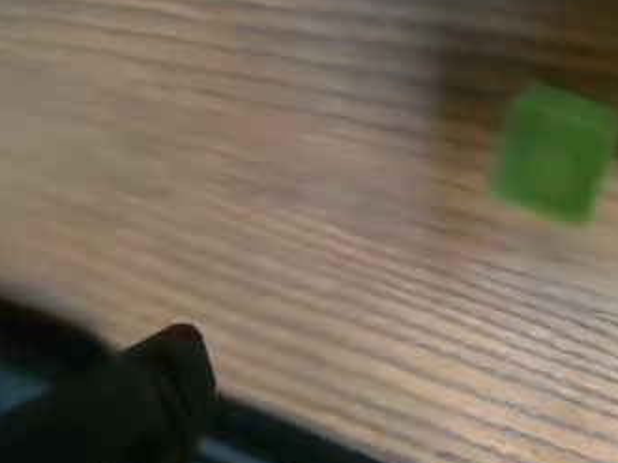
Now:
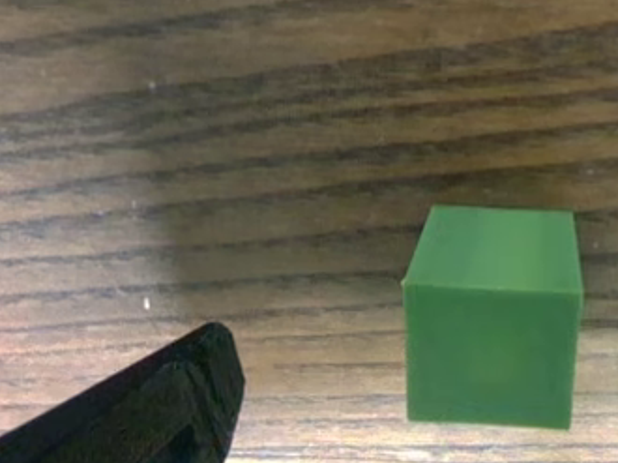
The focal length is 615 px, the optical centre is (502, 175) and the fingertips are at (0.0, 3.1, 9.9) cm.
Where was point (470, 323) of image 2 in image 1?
[541, 134]
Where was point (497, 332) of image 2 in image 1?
[554, 144]
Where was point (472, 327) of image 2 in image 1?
[541, 137]
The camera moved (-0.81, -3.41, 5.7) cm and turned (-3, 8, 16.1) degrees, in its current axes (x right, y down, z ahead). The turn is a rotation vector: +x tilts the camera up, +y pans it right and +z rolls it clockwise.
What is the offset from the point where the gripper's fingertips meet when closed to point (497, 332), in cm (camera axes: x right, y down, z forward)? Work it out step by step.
Match in image 1: (554, 144)
Lens distortion: small
Corrected for the turn = (554, 144) rotated by (3, -8, -16.1) degrees = (454, 111)
Parallax in y = 111 - 332 = -221 px
Pixels from centre = 111 - 175 = -64 px
Depth = (focal length * move down - pixels from centre * move ahead) / parallax = (615 * (-3.41) - (-64) * 5.7) / (-221) = (-2097.15 - (-364.8)) / (-221) = -1732.35 / (-221) = 7.8 cm
Right of the camera = (x - centre x) * depth / focal length = (497 - 502) * 7.8 / 615 = -0.1 cm
Down from the camera = (y - centre y) * depth / focal length = (332 - 175) * 7.8 / 615 = 2.0 cm
Offset = (right, down, depth) - fingertips = (-0.1, 2.0, 7.8) - (0.0, 3.1, 9.9) = (-0.1, -1.1, -2.1) cm
Between the fingers? no
